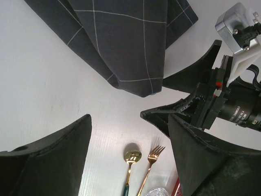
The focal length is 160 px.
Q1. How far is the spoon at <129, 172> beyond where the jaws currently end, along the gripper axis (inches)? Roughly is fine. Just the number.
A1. 1

